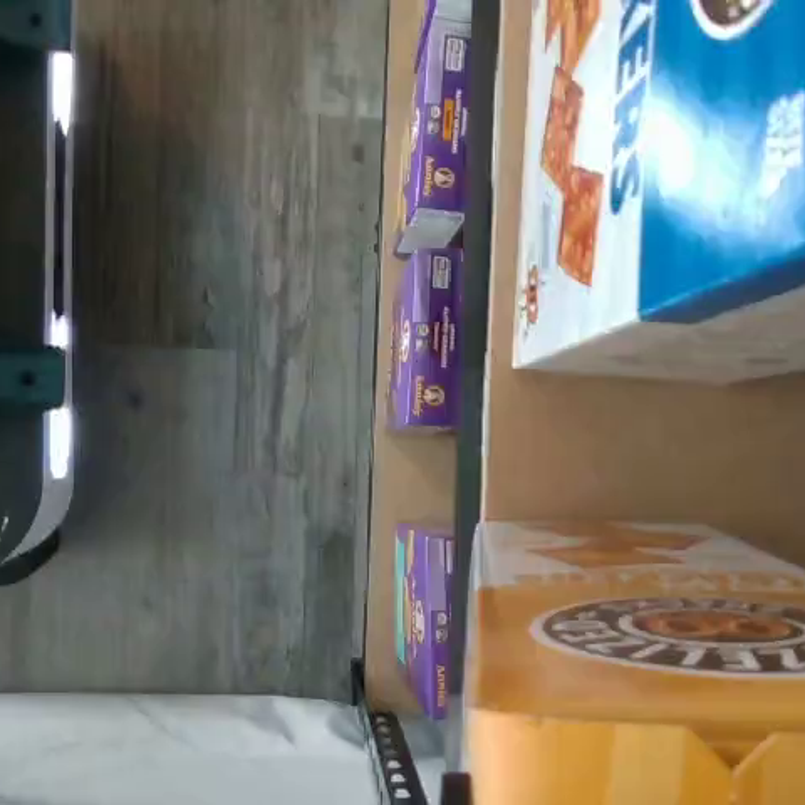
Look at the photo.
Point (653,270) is 142 millimeters above the shelf.
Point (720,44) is 168 millimeters above the shelf.
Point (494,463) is 0 millimeters above the shelf.
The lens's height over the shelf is 329 millimeters.
